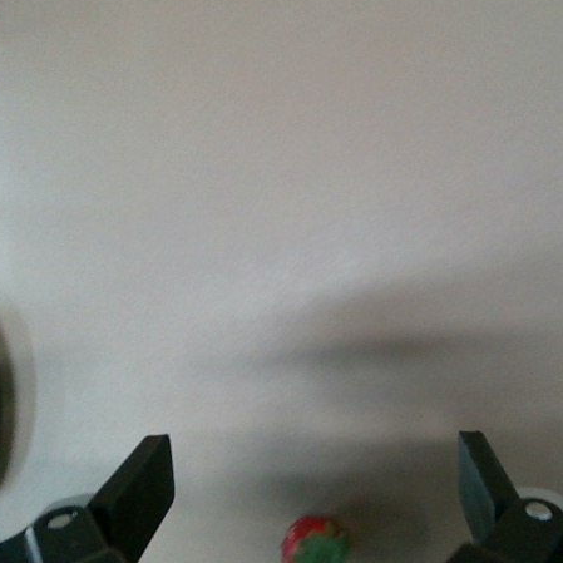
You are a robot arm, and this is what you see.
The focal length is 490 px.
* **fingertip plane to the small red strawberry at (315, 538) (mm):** 67
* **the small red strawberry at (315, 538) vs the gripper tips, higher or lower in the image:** lower
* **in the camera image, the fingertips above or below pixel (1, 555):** above
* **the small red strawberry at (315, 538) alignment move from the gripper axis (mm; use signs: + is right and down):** (-5, 86)
